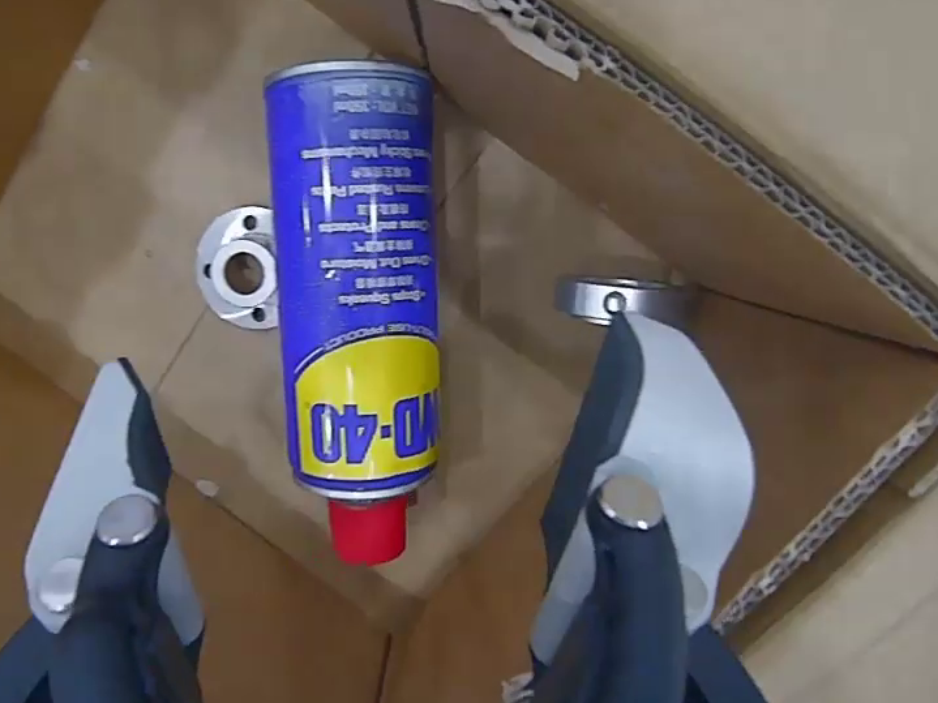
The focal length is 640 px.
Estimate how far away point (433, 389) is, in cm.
25.0
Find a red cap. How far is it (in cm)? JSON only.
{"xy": [369, 531], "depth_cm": 25.7}
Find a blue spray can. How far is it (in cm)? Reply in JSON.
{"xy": [359, 296], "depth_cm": 23.2}
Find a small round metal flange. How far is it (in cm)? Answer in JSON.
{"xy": [239, 271], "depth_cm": 29.4}
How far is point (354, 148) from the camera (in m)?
0.223
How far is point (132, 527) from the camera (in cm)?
8.6
